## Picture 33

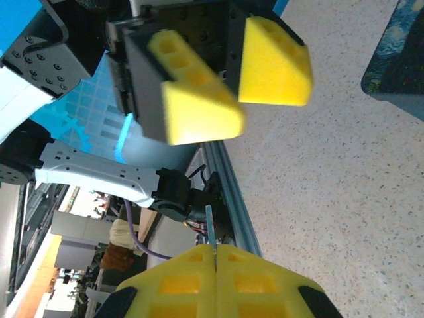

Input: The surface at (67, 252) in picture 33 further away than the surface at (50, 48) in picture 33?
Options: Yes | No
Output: Yes
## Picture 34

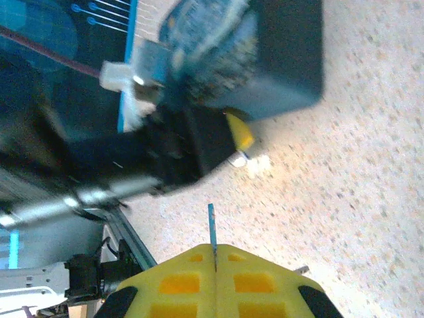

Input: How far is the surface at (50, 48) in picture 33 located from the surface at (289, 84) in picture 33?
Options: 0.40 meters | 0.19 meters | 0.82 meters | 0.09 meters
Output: 0.19 meters
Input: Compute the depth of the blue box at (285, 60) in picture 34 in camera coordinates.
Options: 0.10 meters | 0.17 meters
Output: 0.17 meters
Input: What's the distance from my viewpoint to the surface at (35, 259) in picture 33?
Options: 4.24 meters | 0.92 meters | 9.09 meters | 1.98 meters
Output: 4.24 meters
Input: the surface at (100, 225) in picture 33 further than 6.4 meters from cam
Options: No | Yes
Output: No
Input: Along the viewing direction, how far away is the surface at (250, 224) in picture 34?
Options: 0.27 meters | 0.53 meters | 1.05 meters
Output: 0.27 meters
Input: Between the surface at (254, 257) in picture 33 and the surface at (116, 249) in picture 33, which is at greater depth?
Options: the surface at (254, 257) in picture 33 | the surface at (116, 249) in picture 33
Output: the surface at (116, 249) in picture 33
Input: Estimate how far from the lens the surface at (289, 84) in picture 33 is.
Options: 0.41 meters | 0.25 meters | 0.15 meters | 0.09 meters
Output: 0.15 meters
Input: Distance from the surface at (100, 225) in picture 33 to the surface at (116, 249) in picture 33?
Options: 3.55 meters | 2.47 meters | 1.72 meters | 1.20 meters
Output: 1.72 meters
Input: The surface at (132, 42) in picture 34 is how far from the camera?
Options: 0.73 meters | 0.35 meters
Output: 0.73 meters
